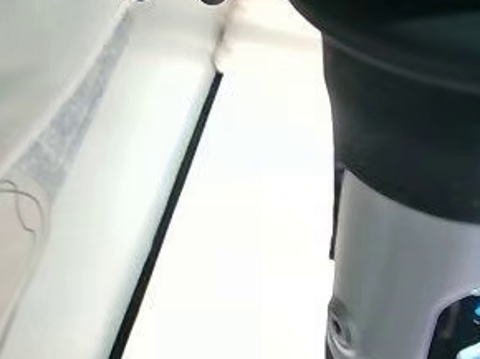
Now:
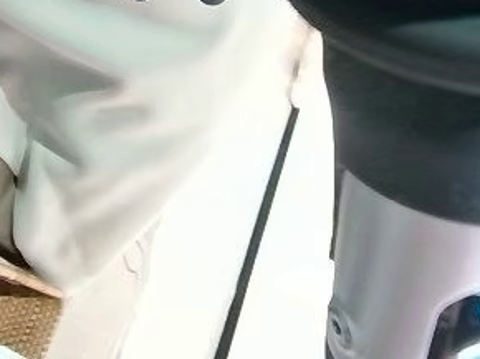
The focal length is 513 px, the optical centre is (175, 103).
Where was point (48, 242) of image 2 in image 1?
out of view
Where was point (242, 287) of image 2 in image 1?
[156, 246]
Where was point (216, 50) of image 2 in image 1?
out of view
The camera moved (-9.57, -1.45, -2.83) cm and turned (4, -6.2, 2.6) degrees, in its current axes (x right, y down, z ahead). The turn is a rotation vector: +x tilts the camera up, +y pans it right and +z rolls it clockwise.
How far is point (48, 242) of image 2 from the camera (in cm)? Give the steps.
Match in image 1: out of view, so can't triangulate
Depth ~ 56.2 cm
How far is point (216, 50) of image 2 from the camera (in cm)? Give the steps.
Match in image 1: out of view, so can't triangulate
Depth ~ 42.9 cm
